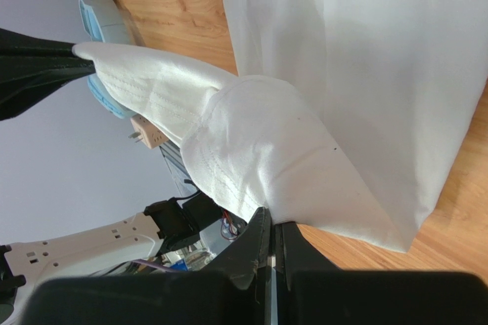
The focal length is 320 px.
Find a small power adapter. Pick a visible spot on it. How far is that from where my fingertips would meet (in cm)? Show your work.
Where the fingertips would meet: at (274, 213), depth ~ 14.9 cm
Small power adapter: at (149, 135), depth ~ 61.3 cm
Forward = object depth - fingertip depth = 61.3 - 14.9 = 46.4 cm
Right of the fingertips ~ -24.3 cm
Down from the fingertips ~ -9.8 cm
Distance = sqrt(forward**2 + right**2 + down**2) = sqrt(46.4**2 + (-24.3)**2 + (-9.8)**2) = 53.3 cm
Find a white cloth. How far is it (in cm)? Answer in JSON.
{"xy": [345, 172], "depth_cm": 15.4}
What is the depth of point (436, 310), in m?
0.031
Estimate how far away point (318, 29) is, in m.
0.218
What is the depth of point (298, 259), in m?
0.086
